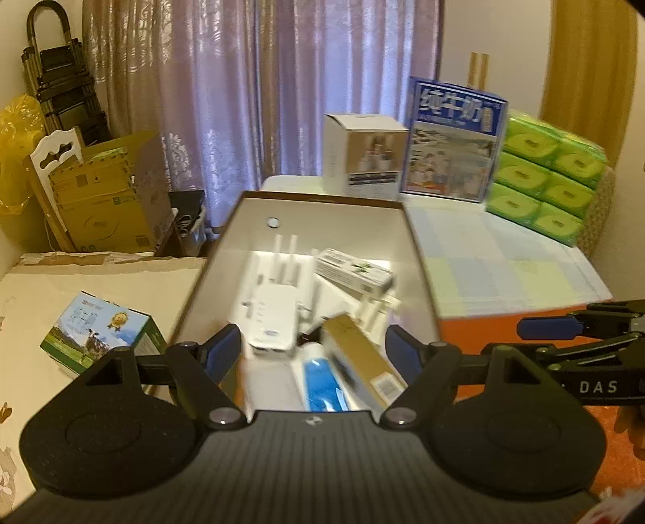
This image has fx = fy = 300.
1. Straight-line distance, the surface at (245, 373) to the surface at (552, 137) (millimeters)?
Roughly 726 millimeters.
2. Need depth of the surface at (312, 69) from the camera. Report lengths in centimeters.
Looks like 126 centimeters.
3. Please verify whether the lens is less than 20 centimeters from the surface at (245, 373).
no
